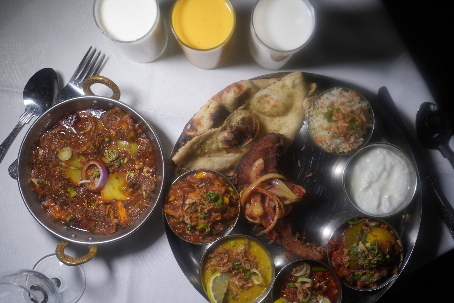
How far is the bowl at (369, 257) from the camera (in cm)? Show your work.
Opposite edges: (327, 252), (402, 252)
Physical size ≈ 9.4 cm
Size in pixels = 402 - 327 = 75 px
Focal length ≈ 550 px
Distance from the camera = focal length * physical size / size in pixels = 550 * 9.4 / 75 = 68.9 cm
